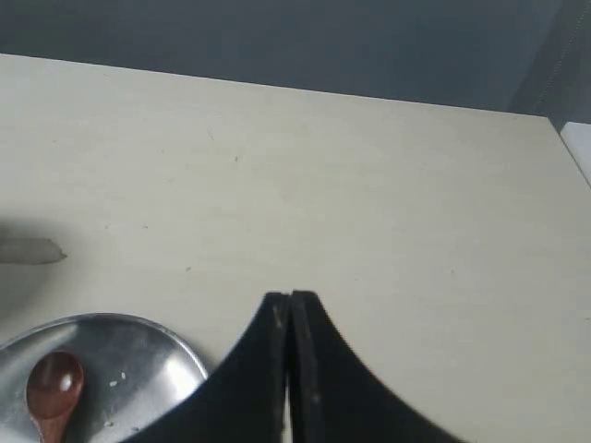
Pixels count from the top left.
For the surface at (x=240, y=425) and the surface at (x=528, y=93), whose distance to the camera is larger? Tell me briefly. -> The surface at (x=528, y=93) is more distant.
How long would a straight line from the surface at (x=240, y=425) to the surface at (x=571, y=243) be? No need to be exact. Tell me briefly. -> Close to 540mm.
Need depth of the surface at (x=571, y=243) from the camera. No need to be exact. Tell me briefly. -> 503mm from the camera.
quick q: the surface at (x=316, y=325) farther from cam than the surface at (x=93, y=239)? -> no
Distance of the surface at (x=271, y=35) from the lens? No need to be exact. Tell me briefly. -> It's about 853mm away.
